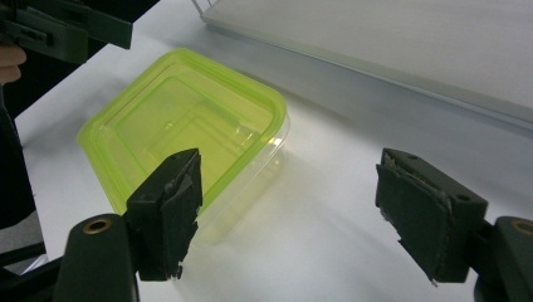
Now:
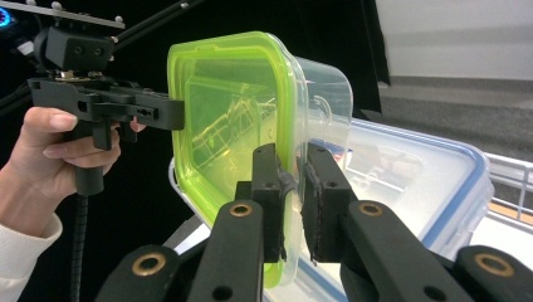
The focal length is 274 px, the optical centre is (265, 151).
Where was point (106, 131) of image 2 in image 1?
moved
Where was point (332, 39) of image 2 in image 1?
out of view
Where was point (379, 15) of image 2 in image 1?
out of view
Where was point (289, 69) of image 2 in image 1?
moved
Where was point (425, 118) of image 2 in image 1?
out of view
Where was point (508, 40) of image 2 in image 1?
out of view
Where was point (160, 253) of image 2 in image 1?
on the gripper
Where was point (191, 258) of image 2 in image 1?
on the gripper
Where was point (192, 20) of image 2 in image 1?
out of view
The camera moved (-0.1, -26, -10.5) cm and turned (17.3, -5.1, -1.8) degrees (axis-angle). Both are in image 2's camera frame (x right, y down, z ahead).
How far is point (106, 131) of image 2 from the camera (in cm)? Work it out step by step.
Match in image 1: it moved, so can't triangulate
Depth ≈ 21.9 cm
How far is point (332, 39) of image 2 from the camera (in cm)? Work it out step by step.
Match in image 1: out of view, so can't triangulate
Depth ≈ 152.4 cm
